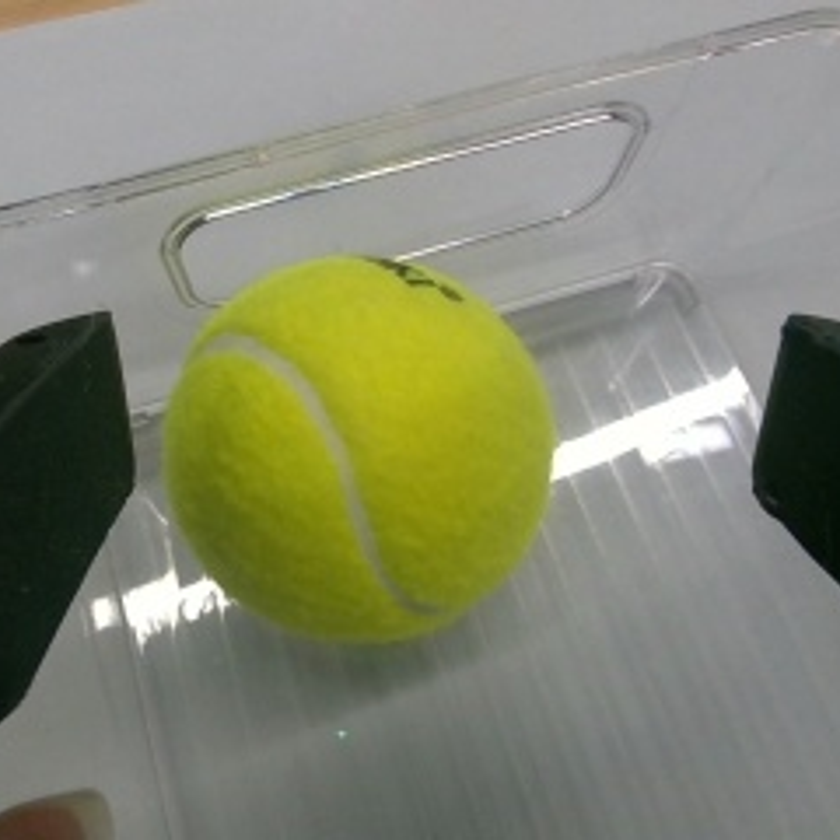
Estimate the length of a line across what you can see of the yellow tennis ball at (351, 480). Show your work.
Real span ≈ 6.1 cm
Opposite edges: (329, 640), (383, 262)
Span in pixels = √((383 − 329)² + (640 − 262)²) = 382 px
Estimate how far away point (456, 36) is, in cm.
21.9
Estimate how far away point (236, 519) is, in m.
0.12
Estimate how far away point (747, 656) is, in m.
0.15
